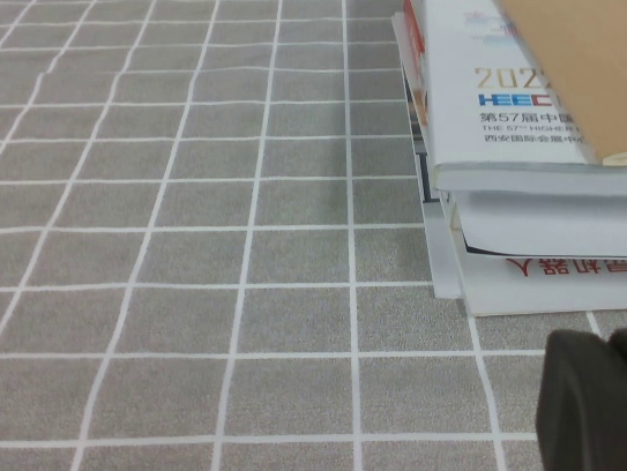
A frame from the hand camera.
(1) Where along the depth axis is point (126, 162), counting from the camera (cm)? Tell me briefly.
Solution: Point (126, 162) is at a depth of 39.0 cm.
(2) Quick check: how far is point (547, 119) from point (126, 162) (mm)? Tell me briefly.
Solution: Point (547, 119) and point (126, 162) are 227 mm apart.
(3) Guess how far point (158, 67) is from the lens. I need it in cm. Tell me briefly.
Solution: From the viewpoint of this photo, point (158, 67) is 46.8 cm away.
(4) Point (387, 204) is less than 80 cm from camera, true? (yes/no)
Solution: Yes.
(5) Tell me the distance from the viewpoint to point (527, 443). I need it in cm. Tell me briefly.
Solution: Measured from the camera, point (527, 443) is 23.7 cm away.
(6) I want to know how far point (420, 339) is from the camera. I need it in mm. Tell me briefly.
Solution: Seen from the camera, point (420, 339) lies at a depth of 275 mm.
